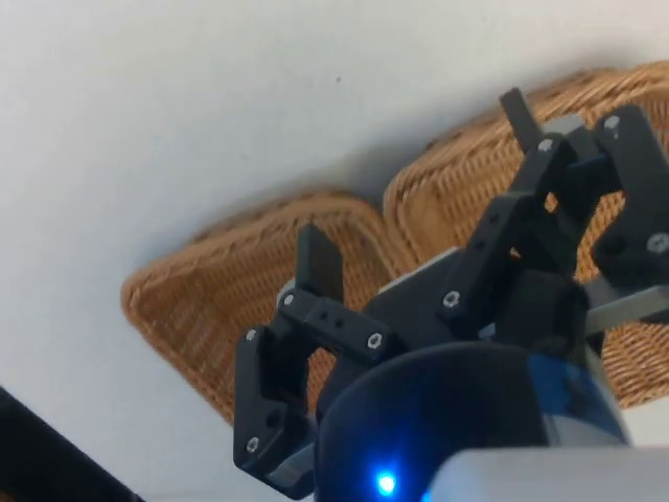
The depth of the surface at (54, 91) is 40.7 cm.
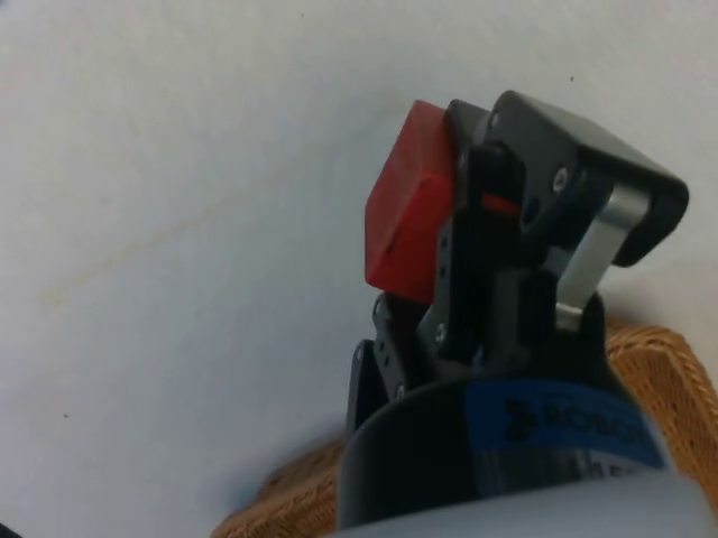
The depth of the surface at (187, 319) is 49.1 cm.
